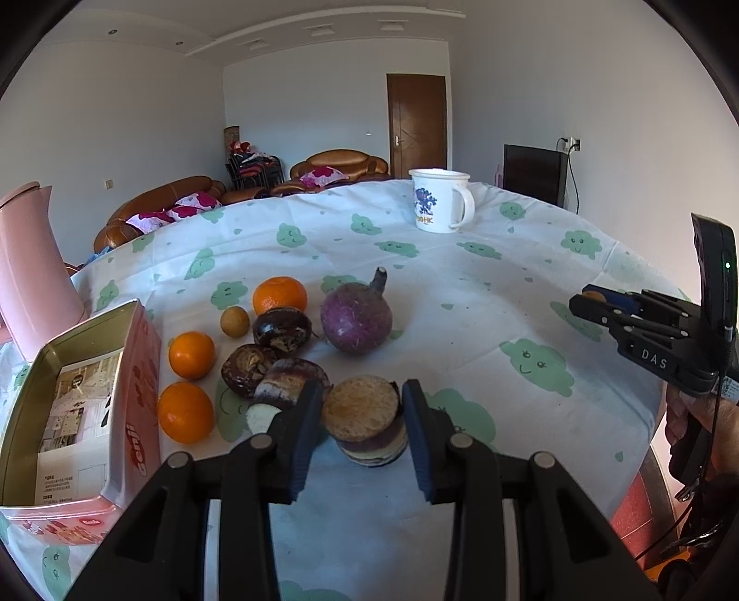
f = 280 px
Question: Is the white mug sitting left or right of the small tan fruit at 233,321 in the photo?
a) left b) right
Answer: b)

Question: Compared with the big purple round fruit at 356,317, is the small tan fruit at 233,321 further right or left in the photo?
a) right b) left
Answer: b)

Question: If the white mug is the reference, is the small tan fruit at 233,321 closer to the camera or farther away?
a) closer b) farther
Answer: a)

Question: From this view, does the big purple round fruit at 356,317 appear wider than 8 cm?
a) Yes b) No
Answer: b)

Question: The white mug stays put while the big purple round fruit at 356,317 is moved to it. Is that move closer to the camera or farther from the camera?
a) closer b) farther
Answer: b)

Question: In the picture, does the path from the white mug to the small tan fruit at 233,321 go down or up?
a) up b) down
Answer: b)

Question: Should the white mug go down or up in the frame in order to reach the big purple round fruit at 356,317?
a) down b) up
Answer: a)

